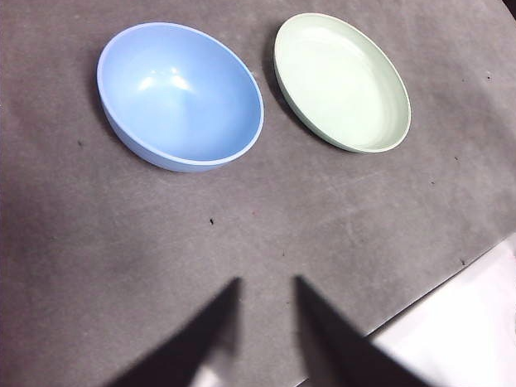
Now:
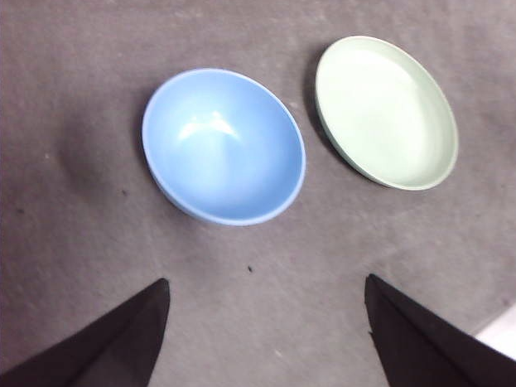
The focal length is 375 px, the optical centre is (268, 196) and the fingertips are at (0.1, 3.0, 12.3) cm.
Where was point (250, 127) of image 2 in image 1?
[209, 83]
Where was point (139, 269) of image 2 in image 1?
[95, 216]
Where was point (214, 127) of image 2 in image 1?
[173, 83]
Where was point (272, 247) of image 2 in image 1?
[233, 202]
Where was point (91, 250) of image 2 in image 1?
[45, 196]
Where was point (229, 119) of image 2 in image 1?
[188, 77]
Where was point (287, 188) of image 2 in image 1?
[247, 137]
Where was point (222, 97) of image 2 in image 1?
[180, 52]
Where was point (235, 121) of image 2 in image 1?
[194, 78]
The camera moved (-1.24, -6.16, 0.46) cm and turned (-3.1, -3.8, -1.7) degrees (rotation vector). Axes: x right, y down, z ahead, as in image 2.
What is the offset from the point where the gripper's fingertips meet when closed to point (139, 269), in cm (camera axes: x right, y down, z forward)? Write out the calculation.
Same point in image 1: (95, 216)
Lens distortion: small
Corrected for the turn = (95, 216) rotated by (3.1, 3.8, 1.7) degrees = (124, 191)
Disparity in y = 191 - 269 = -78 px
Pixels from centre = 191 - 196 = -5 px
Depth = (focal length * move down - pixels from centre * move ahead) / disparity = (375 * (-6.16) - (-5) * 0.46) / (-78) = (-2310 - (-2.3)) / (-78) = -2307.7 / (-78) = 29.6 cm
Right of the camera = (x - centre x) * depth / focal length = (139 - 268) * 29.6 / 375 = -10.2 cm
Down from the camera = (y - centre y) * depth / focal length = (269 - 196) * 29.6 / 375 = 5.8 cm
From the fingertips = (right, down, depth) - fingertips = (-10.2, 5.8, 29.6) - (0.1, 3.0, 12.3) = (-10.3, 2.8, 17.3) cm
Would closing now pinch that exact spot? no
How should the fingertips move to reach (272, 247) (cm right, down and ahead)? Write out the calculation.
Same point in image 1: (233, 202)
Lens distortion: small
Corrected for the turn = (233, 202) rotated by (3.1, 3.8, 1.7) degrees = (258, 181)
Disparity in y = 181 - 247 = -66 px
Pixels from centre = 181 - 196 = -15 px
Depth = (focal length * move down - pixels from centre * move ahead) / disparity = (375 * (-6.16) - (-15) * 0.46) / (-66) = (-2310 - (-6.9)) / (-66) = -2303.1 / (-66) = 34.9 cm
Right of the camera = (x - centre x) * depth / focal length = (272 - 268) * 34.9 / 375 = 0.4 cm
Down from the camera = (y - centre y) * depth / focal length = (247 - 196) * 34.9 / 375 = 4.7 cm
From the fingertips = (right, down, depth) - fingertips = (0.4, 4.7, 34.9) - (0.1, 3.0, 12.3) = (0.3, 1.7, 22.6) cm
Would closing now pinch that exact spot? no
